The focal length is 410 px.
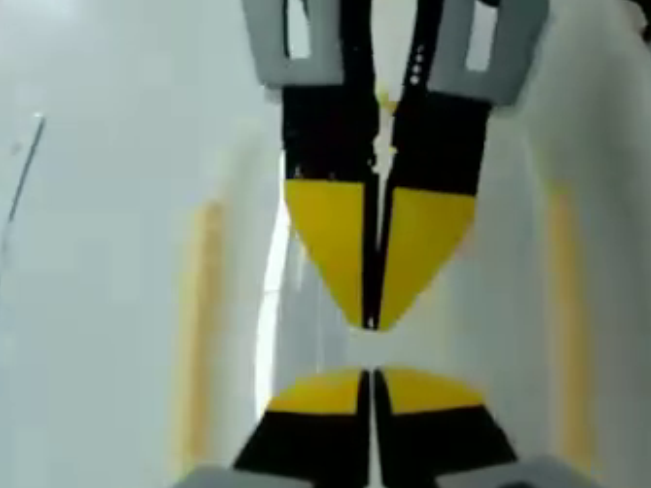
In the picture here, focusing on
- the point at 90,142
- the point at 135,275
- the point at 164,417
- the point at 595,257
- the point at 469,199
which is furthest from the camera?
the point at 90,142

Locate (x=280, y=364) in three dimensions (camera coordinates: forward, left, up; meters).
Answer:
(0.215, 0.025, -0.066)

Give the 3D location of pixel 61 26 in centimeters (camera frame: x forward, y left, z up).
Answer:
(40.7, 36.5, 26.7)

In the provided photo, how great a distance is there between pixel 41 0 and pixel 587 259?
790 mm

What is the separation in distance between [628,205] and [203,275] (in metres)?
0.260

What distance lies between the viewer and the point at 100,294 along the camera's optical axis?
0.840 feet

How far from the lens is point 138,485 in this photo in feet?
0.684

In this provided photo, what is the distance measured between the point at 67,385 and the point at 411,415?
0.875 feet

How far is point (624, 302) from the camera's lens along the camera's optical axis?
18.0 cm

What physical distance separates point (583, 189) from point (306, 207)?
18.6 cm

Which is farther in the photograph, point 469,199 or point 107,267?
point 107,267

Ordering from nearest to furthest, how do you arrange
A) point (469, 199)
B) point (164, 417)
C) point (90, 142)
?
point (469, 199)
point (164, 417)
point (90, 142)

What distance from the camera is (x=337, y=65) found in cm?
8.9

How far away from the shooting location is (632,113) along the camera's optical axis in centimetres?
20.8

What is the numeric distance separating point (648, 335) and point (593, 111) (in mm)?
147

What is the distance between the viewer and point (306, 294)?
224 mm

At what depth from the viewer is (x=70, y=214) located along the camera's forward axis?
0.286 metres

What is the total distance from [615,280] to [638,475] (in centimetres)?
11.6

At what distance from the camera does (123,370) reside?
23.5 centimetres

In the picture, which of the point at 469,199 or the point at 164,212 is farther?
the point at 164,212

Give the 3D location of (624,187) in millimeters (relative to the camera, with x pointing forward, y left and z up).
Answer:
(197, -178, 27)

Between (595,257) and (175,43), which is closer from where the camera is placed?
(595,257)

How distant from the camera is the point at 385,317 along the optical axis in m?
0.112
